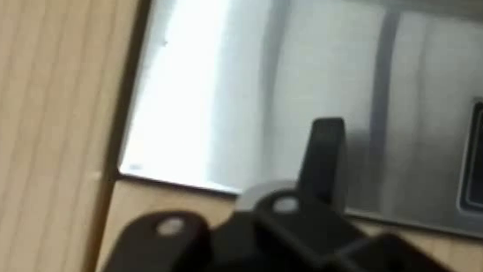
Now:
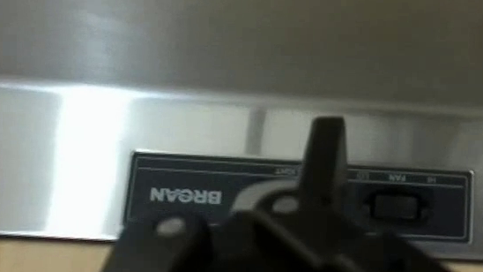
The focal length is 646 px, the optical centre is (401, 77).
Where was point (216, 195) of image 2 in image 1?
out of view
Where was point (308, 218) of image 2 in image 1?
on the gripper
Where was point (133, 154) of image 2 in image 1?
[472, 102]
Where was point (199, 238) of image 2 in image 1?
on the gripper
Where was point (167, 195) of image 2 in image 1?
out of view
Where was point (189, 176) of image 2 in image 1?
out of view
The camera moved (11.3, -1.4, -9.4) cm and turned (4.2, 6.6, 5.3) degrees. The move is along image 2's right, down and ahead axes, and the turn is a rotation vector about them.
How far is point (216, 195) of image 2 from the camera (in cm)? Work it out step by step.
Match in image 1: out of view, so can't triangulate
Estimated depth: about 27.2 cm
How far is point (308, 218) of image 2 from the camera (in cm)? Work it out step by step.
Match in image 1: it moves with the camera, so can't triangulate
Estimated depth: about 11.0 cm
